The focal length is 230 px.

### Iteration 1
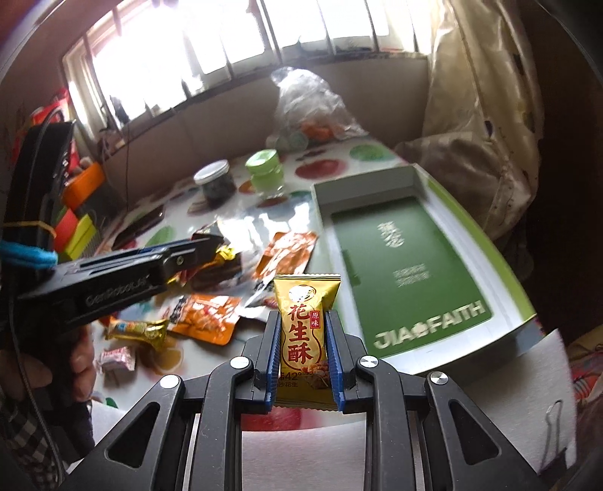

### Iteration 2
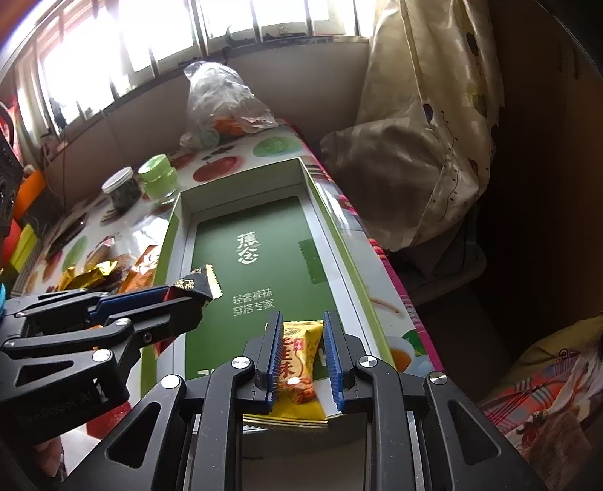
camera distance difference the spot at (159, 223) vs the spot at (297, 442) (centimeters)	17
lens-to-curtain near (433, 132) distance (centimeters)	39
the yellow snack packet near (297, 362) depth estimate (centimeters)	11
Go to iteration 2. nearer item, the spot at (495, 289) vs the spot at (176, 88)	spot at (176, 88)
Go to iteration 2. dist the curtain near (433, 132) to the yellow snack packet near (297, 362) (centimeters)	52
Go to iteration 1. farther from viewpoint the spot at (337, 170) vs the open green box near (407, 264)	spot at (337, 170)
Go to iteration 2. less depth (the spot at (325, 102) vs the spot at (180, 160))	spot at (180, 160)
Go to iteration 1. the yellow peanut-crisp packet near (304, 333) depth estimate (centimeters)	11
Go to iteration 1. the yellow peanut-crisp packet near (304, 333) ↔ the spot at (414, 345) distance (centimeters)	10
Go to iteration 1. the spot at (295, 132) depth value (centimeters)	48
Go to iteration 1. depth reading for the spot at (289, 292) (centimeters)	13
